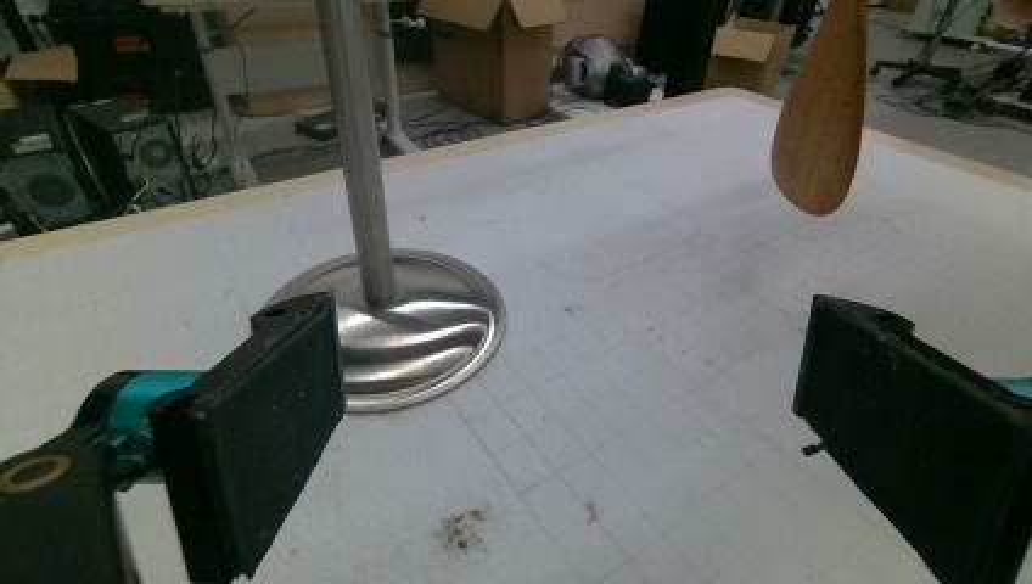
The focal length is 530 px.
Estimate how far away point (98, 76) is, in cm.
211.0
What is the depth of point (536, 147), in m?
0.55
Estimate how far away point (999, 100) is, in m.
2.68
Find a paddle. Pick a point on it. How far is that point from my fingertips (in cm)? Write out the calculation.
Where the fingertips would meet: pixel (561, 326), depth ~ 11.4 cm
Paddle: pixel (814, 152), depth ~ 30.7 cm
Forward = object depth - fingertip depth = 30.7 - 11.4 = 19.3 cm
Right of the fingertips ~ 16.4 cm
Down from the fingertips ~ -8.9 cm
Distance = sqrt(forward**2 + right**2 + down**2) = sqrt(19.3**2 + 16.4**2 + (-8.9)**2) = 26.8 cm
